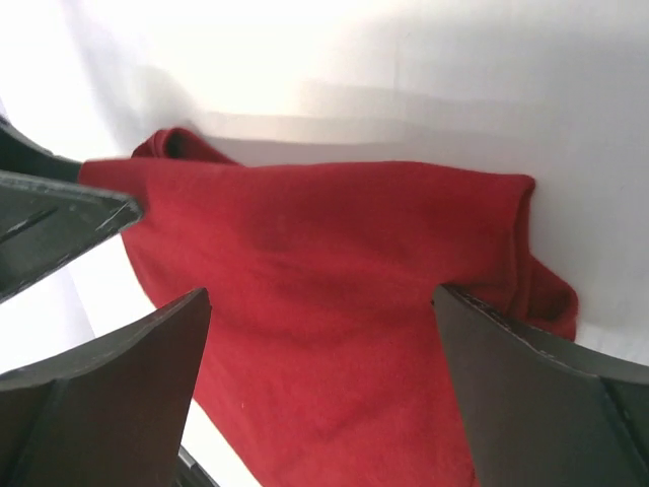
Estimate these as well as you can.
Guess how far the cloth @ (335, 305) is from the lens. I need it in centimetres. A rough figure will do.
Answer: 17 cm.
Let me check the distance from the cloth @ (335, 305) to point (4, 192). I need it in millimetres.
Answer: 149 mm.
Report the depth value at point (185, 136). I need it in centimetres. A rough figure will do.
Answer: 22 cm.
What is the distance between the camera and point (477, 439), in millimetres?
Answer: 111 mm.
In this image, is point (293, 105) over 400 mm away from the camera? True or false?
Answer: False.
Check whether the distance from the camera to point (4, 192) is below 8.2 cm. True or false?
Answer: False.
